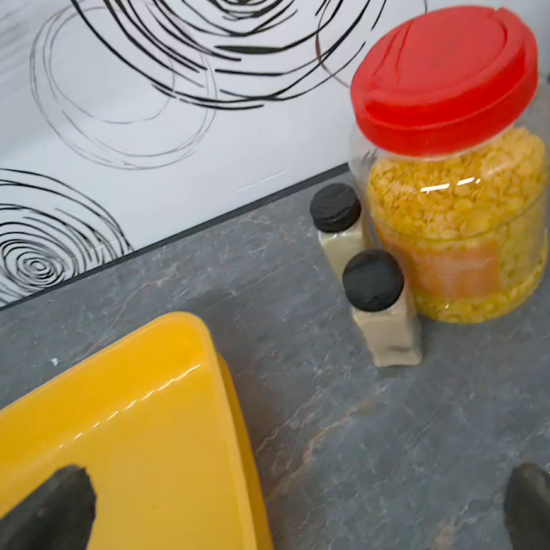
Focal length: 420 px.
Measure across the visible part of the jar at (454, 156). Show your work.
Real size ~ 21.5 cm
Opposite edges: (451, 322), (458, 7)
Size in pixels = sqrt((458 - 451)**2 + (322 - 7)**2) = 315 px
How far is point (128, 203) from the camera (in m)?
0.583
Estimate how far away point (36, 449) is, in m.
0.437
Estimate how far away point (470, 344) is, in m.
0.352
